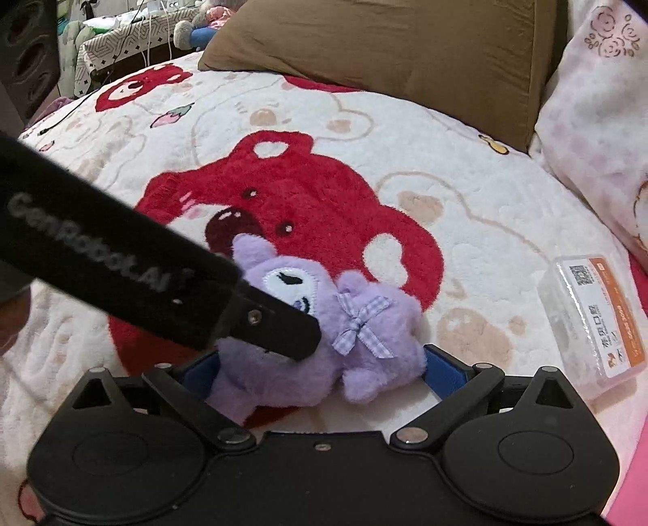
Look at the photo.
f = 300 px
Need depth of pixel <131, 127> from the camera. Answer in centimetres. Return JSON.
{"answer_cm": 33.1}
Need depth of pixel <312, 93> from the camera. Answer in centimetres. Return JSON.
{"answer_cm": 34.1}
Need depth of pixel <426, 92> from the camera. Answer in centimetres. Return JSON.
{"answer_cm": 28.7}
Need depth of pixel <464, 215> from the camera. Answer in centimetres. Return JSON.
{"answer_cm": 20.4}
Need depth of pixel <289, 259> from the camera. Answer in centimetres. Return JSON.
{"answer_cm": 14.8}
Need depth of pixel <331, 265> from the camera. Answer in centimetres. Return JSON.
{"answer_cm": 18.1}
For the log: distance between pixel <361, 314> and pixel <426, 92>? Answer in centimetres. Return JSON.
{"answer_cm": 30.1}
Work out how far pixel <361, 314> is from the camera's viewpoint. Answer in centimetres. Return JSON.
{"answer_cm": 12.9}
